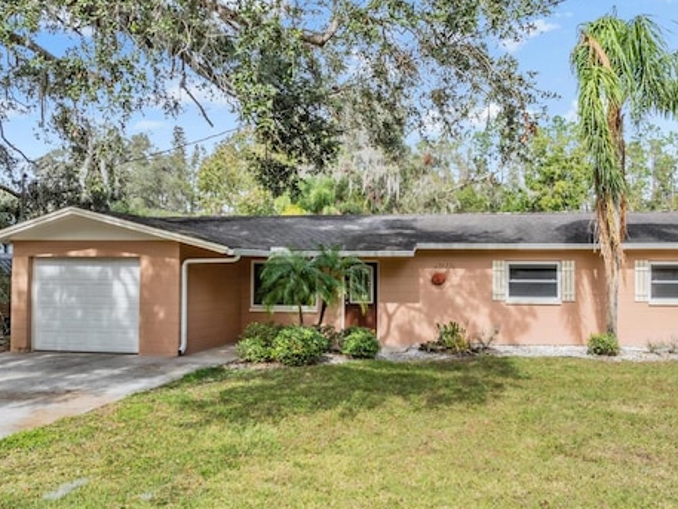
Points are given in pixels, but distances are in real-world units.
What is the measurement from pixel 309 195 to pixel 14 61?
1434cm

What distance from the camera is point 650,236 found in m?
12.0

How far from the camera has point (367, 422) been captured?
6382mm

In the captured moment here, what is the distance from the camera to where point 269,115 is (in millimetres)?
8084

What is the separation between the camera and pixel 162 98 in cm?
1055

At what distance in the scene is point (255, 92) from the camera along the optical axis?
7.64 m

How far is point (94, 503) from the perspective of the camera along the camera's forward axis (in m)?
4.22

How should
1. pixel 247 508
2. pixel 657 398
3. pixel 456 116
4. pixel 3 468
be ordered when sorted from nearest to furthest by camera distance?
pixel 247 508
pixel 3 468
pixel 657 398
pixel 456 116

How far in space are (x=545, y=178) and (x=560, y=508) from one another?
24.3 meters

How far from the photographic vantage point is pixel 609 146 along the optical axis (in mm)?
10381

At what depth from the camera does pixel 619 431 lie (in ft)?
19.3

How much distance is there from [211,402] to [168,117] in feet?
19.9

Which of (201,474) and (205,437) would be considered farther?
(205,437)

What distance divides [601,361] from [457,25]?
6579mm

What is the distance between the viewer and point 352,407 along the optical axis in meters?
7.06

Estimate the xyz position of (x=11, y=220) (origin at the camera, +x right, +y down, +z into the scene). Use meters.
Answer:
(-8.59, -0.90, 15.61)

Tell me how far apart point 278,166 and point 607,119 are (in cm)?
657

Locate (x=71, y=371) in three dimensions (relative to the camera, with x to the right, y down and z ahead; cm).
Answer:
(-444, 195, 986)

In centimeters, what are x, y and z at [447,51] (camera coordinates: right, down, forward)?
(172, -322, 896)

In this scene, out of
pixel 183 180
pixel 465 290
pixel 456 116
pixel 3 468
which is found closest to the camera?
pixel 3 468

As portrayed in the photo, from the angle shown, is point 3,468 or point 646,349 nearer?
point 3,468

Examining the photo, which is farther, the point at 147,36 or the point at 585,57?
the point at 585,57

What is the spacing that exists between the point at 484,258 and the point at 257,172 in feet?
17.6
